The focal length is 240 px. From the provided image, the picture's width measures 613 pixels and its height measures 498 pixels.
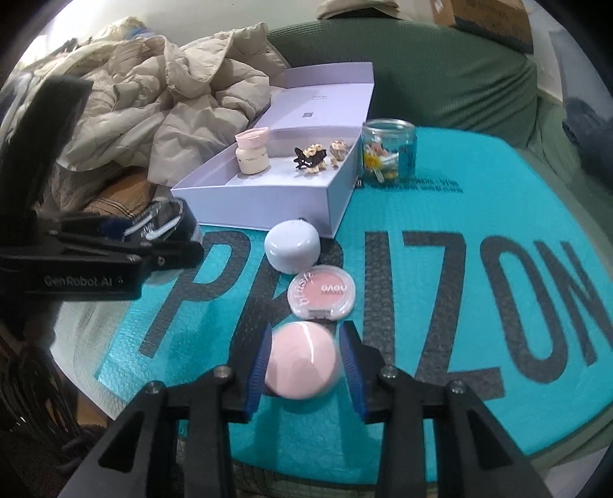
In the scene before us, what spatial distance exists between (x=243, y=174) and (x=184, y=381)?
34.6 cm

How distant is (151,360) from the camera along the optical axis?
171mm

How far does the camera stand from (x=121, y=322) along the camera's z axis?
0.691 ft

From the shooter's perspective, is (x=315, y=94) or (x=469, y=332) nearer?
(x=469, y=332)

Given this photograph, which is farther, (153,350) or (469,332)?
(153,350)

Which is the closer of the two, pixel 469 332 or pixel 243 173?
pixel 469 332

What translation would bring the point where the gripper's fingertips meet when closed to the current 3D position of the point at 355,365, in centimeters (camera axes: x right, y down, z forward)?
(1.9, 0.3, -4.4)

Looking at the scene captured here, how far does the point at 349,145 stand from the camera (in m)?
0.358

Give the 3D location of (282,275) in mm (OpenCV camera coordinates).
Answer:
(-20, 9, 220)

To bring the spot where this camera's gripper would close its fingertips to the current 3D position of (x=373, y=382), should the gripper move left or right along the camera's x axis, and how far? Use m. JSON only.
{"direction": "right", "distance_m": 0.024}

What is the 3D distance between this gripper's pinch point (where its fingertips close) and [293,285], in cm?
7.3

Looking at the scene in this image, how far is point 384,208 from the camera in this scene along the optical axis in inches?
10.29

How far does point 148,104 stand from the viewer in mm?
337

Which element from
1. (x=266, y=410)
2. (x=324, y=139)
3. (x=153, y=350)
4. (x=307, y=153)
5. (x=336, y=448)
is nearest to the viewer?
(x=336, y=448)

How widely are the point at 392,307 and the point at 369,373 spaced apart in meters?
0.109

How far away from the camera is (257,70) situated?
403mm

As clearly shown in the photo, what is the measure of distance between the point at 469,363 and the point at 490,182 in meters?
0.302

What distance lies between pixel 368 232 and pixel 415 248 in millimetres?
53

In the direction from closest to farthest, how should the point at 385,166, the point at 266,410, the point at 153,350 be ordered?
the point at 266,410 < the point at 153,350 < the point at 385,166

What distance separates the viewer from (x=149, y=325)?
20.0cm

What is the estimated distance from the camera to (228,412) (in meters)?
0.064

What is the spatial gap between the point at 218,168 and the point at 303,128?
0.163 metres

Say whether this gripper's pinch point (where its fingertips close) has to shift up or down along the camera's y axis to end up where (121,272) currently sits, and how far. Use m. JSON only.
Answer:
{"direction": "up", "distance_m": 0.034}

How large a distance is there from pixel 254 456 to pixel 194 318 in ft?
0.439

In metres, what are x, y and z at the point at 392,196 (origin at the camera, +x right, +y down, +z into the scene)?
(0.113, -0.087, 0.276)

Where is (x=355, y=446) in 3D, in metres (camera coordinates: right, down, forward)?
(0.032, 0.110, 0.110)

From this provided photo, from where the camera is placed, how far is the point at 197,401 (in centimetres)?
6.1
